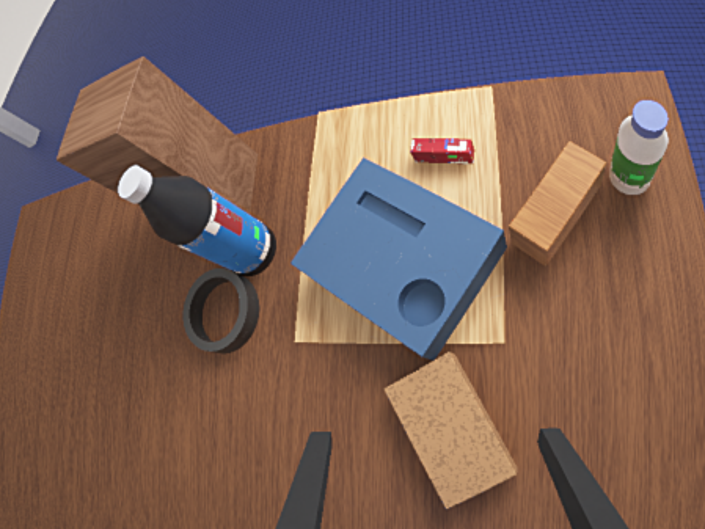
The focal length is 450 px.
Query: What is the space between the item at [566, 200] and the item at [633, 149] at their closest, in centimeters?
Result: 1.2
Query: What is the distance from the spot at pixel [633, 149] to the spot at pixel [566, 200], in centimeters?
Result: 7.5
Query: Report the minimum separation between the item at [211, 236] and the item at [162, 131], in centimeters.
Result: 1.1
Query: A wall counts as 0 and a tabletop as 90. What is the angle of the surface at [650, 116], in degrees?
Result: 90
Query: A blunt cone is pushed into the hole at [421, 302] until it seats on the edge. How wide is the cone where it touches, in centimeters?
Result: 4.2
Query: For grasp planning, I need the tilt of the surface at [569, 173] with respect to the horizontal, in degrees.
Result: 0
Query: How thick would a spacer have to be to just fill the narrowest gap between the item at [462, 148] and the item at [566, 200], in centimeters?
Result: 8.2
